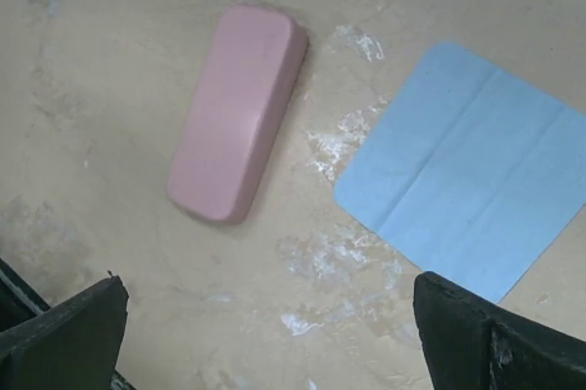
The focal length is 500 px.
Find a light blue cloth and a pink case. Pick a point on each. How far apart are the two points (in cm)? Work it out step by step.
Light blue cloth: at (477, 166), depth: about 32.7 cm
Pink case: at (257, 50), depth: about 36.8 cm
Offset across the image: about 17.3 cm
Depth offset = 36.8 - 32.7 = 4.1 cm
Straight-line distance = sqrt(offset across the image^2 + depth offset^2) = sqrt(17.3^2 + 4.1^2) = 17.8 cm
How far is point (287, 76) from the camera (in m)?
0.367
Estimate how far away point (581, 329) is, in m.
0.298
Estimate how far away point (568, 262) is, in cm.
30.2
